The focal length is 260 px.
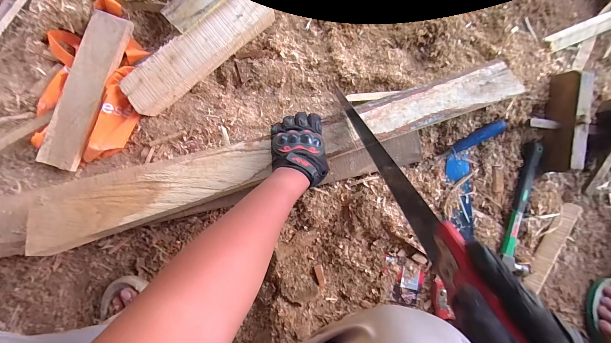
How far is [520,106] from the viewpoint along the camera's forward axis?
52.4 centimetres

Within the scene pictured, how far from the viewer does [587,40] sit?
22.09 inches

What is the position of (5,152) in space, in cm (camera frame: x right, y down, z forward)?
(-70.7, -4.4, 60.7)

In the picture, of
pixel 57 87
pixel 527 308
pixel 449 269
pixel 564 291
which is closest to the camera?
pixel 527 308

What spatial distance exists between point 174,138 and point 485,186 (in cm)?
69.1

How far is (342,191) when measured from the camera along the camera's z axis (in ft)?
1.725

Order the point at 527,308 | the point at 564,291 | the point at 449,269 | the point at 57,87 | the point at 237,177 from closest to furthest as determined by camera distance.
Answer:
the point at 527,308 → the point at 449,269 → the point at 237,177 → the point at 564,291 → the point at 57,87

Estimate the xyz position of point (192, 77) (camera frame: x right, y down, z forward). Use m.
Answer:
(-0.254, -0.211, 0.578)

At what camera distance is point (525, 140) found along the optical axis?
539 millimetres

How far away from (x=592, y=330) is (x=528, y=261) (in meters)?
0.176

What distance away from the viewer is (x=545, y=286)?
20.90 inches

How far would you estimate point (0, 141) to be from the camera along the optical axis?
60.3 centimetres

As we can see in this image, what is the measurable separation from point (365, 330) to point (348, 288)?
362 mm

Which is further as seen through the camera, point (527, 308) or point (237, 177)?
point (237, 177)

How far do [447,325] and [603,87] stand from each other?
2.267ft

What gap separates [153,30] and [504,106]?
80.4 centimetres

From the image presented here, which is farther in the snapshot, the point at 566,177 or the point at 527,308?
the point at 566,177

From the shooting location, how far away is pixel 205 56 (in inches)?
22.42

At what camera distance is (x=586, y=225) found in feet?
1.783

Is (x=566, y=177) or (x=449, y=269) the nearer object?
(x=449, y=269)

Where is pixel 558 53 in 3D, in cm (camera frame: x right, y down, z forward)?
(55.6, -25.9, 56.7)

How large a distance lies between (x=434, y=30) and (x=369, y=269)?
53.9 cm

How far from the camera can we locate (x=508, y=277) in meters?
0.254
